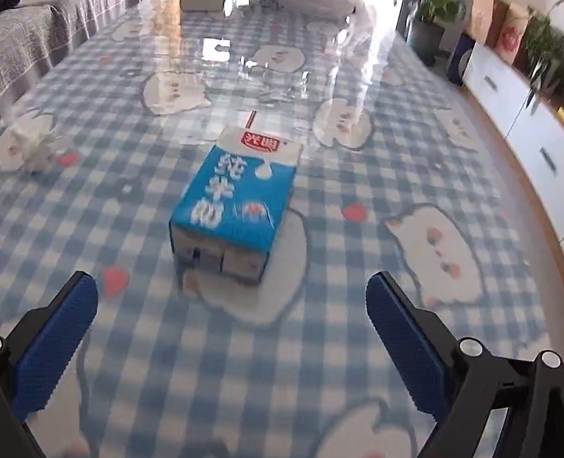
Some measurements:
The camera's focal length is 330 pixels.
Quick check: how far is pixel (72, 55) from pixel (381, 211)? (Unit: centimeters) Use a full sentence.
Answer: The segment joining pixel (72, 55) and pixel (381, 211) has a length of 49.4 centimeters.
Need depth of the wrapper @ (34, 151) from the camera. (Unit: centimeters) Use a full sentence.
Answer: Judging by eye, the wrapper @ (34, 151) is 23.1 centimeters from the camera.
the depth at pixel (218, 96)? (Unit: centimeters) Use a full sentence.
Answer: Relative to the camera, pixel (218, 96) sits at a depth of 35.9 centimeters.
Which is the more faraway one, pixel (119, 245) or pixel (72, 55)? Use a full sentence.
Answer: Looking at pixel (119, 245) and pixel (72, 55), the one further back is pixel (72, 55).
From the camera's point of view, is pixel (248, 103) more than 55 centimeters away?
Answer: No.
